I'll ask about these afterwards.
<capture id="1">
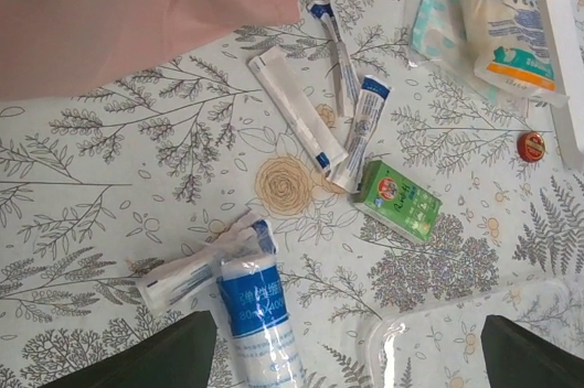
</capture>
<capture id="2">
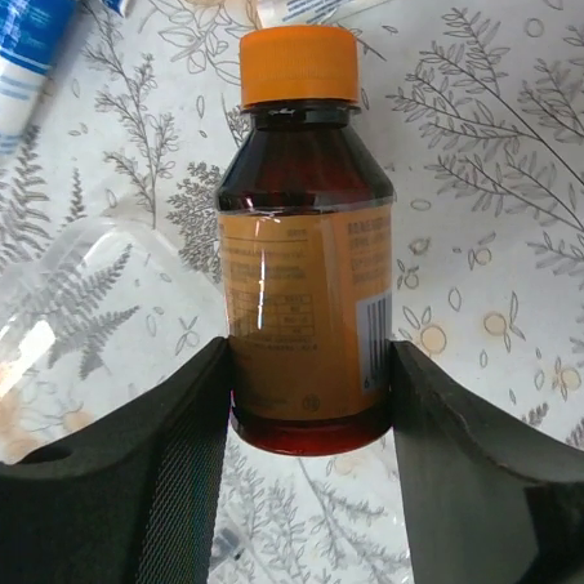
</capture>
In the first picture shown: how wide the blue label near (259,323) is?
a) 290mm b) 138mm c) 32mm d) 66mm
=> c
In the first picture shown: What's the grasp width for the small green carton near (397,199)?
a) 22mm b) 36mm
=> b
